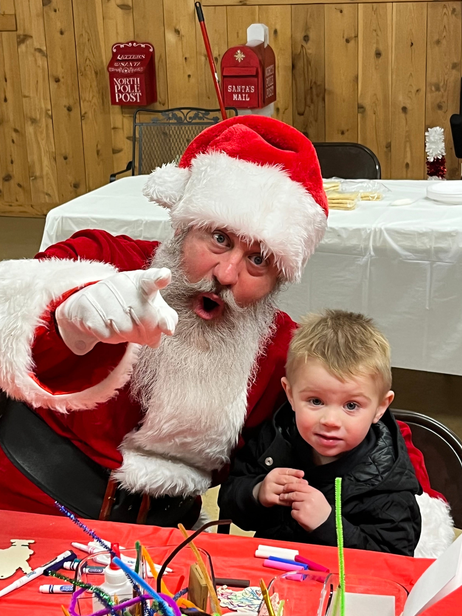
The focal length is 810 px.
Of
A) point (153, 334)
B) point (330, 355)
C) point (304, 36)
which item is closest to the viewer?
point (153, 334)

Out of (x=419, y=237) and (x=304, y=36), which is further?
(x=304, y=36)

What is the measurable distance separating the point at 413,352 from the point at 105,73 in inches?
141

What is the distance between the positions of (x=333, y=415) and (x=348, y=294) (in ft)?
4.89

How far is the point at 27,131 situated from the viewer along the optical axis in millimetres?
5832

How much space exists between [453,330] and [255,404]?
1.37 meters

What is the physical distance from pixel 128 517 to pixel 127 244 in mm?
555

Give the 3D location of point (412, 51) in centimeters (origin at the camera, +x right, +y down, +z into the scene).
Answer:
(109, -153, 484)

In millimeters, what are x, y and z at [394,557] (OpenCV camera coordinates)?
(234, 357, 1165)

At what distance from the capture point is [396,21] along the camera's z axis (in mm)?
4809

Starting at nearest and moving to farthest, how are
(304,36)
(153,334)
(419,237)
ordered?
(153,334), (419,237), (304,36)

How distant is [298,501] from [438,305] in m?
1.56

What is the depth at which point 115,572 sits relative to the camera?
0.94 metres

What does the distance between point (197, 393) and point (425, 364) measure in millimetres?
1525

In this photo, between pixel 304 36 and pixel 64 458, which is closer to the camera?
pixel 64 458

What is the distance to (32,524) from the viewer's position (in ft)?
4.11

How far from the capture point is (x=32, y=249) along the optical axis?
531 centimetres

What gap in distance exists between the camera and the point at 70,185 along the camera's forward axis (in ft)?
19.2

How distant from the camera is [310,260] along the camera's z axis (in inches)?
112

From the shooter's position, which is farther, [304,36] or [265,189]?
[304,36]

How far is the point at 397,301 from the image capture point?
9.17 feet

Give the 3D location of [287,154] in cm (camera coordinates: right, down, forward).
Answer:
(11, -29, 152)

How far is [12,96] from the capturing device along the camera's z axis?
19.0ft
